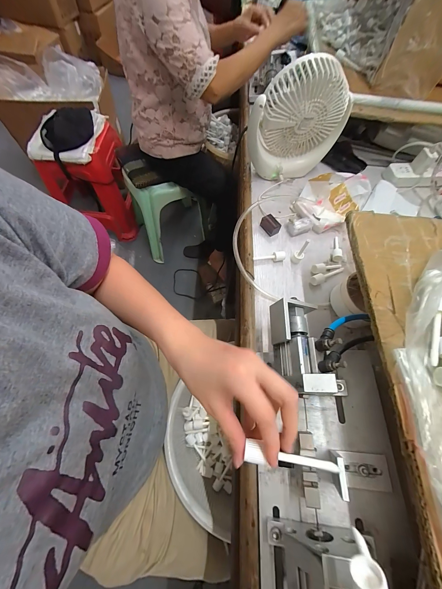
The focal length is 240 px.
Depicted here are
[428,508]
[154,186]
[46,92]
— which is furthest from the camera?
[46,92]

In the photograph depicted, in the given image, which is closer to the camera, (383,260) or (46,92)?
(383,260)

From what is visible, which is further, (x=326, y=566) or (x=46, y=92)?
(x=46, y=92)

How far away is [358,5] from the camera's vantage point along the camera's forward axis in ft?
2.346

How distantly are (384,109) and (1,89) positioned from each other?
157.2 centimetres

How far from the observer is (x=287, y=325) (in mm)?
320

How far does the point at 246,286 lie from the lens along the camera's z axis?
0.434m

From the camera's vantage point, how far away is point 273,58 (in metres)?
0.628

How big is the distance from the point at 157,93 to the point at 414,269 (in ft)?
2.655

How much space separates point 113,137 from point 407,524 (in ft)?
4.804

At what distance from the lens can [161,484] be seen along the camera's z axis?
0.428 metres

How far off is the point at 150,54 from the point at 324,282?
2.362 feet

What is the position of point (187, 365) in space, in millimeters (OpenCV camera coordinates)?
(-32, 66, 219)

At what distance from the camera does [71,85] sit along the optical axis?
44.41 inches

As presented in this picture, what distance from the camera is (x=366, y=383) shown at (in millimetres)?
325

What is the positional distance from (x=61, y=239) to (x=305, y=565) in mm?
388

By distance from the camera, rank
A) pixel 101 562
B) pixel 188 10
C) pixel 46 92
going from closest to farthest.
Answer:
pixel 101 562
pixel 188 10
pixel 46 92

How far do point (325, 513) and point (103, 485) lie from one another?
0.817 ft

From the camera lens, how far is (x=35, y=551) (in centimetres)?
15.8

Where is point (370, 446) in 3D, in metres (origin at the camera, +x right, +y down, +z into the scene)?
(0.185, 0.188, 0.291)

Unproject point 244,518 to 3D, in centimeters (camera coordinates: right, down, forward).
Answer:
(3.0, 28.1, 29.5)

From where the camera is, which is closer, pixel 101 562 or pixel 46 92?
pixel 101 562

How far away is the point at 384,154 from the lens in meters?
0.631
